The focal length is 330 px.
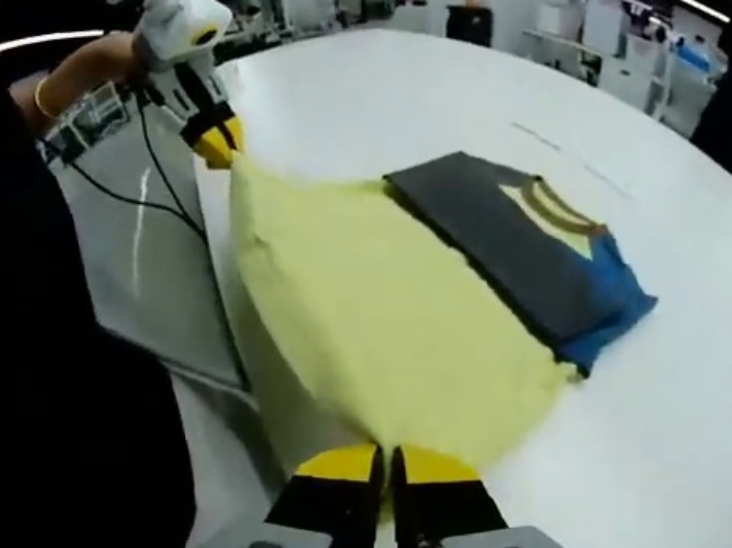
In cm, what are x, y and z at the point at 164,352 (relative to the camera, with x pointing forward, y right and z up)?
(21.5, -15.4, -5.8)

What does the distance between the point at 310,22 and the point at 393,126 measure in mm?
5526

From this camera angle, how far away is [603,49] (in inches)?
58.26

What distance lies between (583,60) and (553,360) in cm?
331.8

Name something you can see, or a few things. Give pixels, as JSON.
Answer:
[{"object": "shirt", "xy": [393, 311]}]

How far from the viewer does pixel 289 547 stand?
0.05m

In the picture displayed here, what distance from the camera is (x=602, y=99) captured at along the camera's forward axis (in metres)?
0.70

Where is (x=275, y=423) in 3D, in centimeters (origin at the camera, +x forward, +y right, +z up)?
(24.3, -7.4, -11.9)

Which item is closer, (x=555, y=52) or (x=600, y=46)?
(x=600, y=46)

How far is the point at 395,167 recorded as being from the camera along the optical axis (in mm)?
464

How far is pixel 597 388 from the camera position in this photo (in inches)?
8.86

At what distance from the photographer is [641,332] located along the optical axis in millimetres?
252

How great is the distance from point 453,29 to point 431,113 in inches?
97.57

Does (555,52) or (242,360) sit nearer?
(242,360)

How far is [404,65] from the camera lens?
2.905 feet

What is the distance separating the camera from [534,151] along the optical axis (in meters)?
0.48

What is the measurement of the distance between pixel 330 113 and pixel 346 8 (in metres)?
5.35
